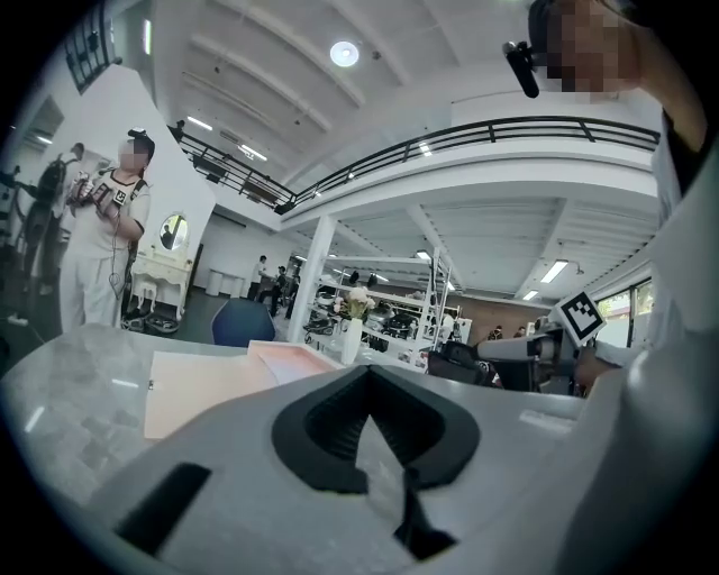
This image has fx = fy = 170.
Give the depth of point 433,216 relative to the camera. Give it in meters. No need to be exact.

2.61 m

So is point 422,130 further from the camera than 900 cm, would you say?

No

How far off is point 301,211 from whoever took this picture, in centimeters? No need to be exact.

364 cm

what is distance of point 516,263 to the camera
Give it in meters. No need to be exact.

3.09 m

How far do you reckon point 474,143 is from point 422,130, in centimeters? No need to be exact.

317 cm

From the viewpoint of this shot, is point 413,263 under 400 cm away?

Yes

